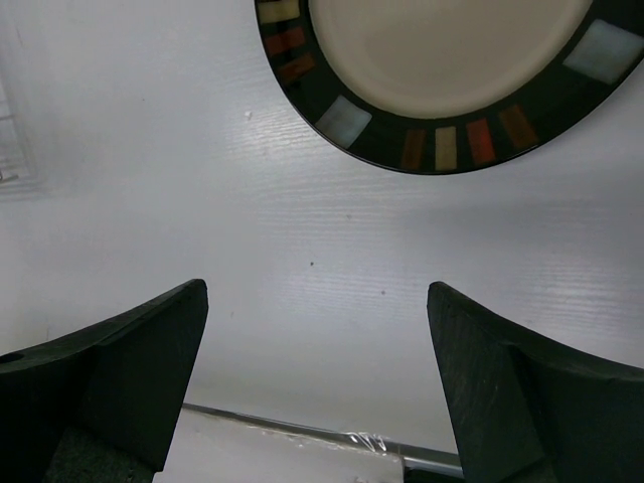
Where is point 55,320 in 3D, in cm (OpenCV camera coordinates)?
(-33.0, 9.8, 46.8)

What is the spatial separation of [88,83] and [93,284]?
206mm

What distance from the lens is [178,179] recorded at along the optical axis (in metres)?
0.34

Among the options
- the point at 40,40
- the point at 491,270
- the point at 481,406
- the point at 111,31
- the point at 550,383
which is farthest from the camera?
the point at 40,40

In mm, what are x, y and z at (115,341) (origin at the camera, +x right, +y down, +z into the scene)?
(-48, 23, 87)

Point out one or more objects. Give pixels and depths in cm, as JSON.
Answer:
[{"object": "cream plate", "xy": [442, 60], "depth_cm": 23.2}]

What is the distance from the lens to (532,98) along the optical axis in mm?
211

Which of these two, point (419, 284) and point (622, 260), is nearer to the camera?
point (622, 260)

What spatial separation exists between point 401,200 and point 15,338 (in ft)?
1.80

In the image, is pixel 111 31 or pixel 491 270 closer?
pixel 491 270

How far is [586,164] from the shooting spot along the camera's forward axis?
225mm

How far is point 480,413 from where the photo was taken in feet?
0.31

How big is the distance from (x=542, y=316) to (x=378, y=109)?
0.17m

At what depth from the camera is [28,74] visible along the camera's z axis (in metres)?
0.37

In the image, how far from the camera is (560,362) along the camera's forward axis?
7.3cm

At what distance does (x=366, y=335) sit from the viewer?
0.31 metres

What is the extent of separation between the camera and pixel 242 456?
401mm

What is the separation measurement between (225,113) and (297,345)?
20.0cm
